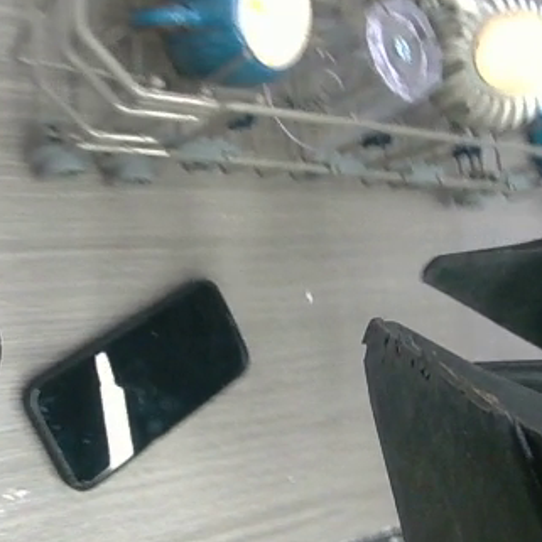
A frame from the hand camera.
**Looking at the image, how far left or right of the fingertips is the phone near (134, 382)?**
I'd say 3.3 centimetres to the left.

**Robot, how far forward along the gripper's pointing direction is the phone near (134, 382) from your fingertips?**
11.8 centimetres from the fingertips.

